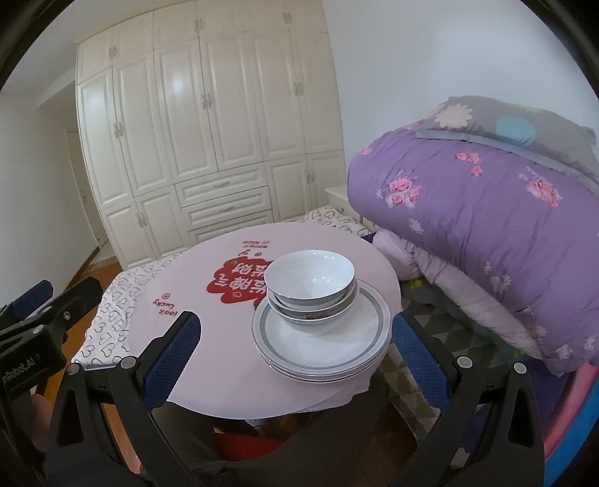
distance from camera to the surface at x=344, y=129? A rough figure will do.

The surface at x=344, y=129 sits 1.88 m from the camera.

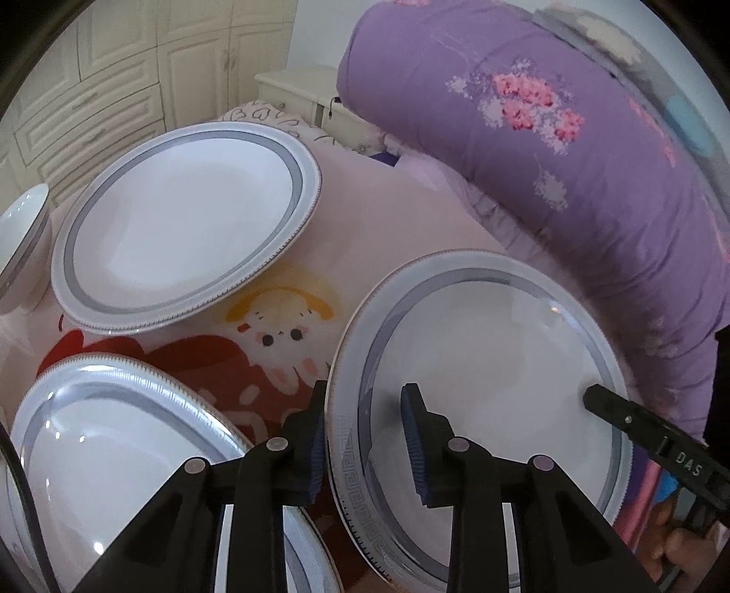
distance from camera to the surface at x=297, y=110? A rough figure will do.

The surface at x=297, y=110 sits 0.79 m from the camera.

